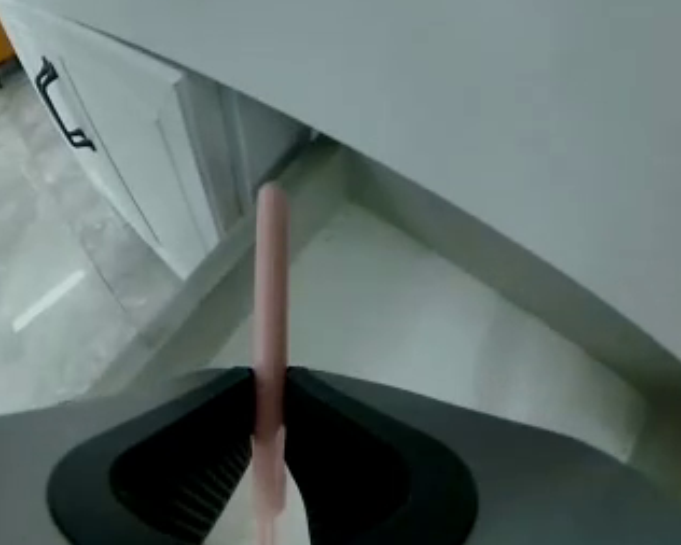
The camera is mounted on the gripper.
Input: What depth does the camera see the surface at (156, 345) at? Roughly is fine. Spell it out.
Output: five inches
Input: What depth does the camera see the surface at (218, 78) at? Roughly is fine. Spell it out.
Output: three inches
Input: What depth does the camera see the surface at (74, 365) at? Roughly is fine. Spell it out.
Output: twenty-three inches
Input: What depth does the camera see the surface at (270, 431) at? Roughly is fine. Spell it out.
Output: four inches
Input: What depth does the camera see the surface at (59, 384) at? Roughly is fine. Spell it out.
Output: twenty-two inches
